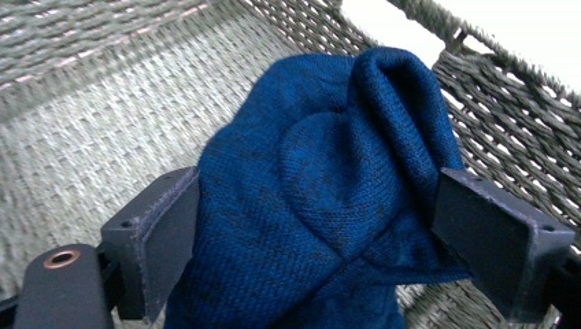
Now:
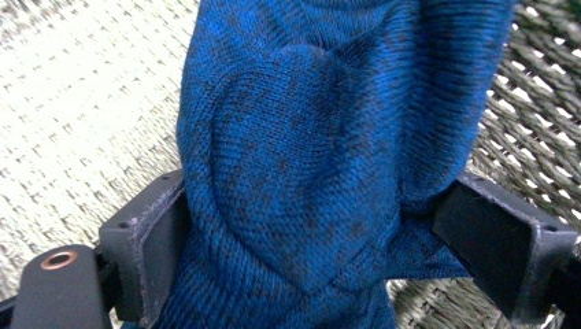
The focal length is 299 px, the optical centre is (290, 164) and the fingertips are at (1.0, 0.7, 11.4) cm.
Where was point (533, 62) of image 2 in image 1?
[509, 125]
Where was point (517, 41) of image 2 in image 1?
[497, 110]
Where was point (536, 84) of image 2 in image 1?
[513, 141]
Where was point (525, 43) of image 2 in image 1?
[502, 111]
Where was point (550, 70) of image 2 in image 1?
[521, 132]
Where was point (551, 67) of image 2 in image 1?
[522, 130]
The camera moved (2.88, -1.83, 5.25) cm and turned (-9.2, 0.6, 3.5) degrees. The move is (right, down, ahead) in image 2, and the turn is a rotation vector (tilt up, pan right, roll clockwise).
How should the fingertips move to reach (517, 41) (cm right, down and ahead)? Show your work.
Same point in image 1: (497, 110)
Lens distortion: small
Without the rotation = (497, 110) rotated by (9.2, -0.6, -3.5) degrees = (497, 46)
Parallax in x = 497 - 517 = -20 px
Pixels from centre = 497 - 290 = 207 px
Depth = (focal length × move right - pixels from centre × move ahead) / parallax = (299 × 2.88 - 207 × 5.25) / (-20) = (861.12 - 1086.75) / (-20) = -225.63 / (-20) = 11.3 cm
Right of the camera ≈ 8.7 cm
Down from the camera ≈ -4.8 cm
From the fingertips = (right, down, depth) - fingertips = (8.7, -4.8, 11.3) - (1.0, 0.7, 11.4) = (7.7, -5.5, -0.1) cm
If I closed now, would that point be between the fingertips? no
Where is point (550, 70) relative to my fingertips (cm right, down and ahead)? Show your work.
Same point in image 1: (521, 132)
Lens distortion: small
Without the rotation = (521, 132) rotated by (9.2, -0.6, -3.5) degrees = (520, 68)
Parallax in x = 520 - 550 = -30 px
Pixels from centre = 520 - 290 = 230 px
Depth = (focal length × move right - pixels from centre × move ahead) / parallax = (299 × 2.88 - 230 × 5.25) / (-30) = (861.12 - 1207.5) / (-30) = -346.38 / (-30) = 11.5 cm
Right of the camera = (x - centre x) × depth / focal length = (550 - 290) × 11.5 / 299 = 10.0 cm
Down from the camera = (y - centre y) × depth / focal length = (70 - 164) × 11.5 / 299 = -3.6 cm
From the fingertips = (right, down, depth) - fingertips = (10.0, -3.6, 11.5) - (1.0, 0.7, 11.4) = (9.0, -4.3, 0.1) cm
If I closed now, would that point be between the fingertips? no
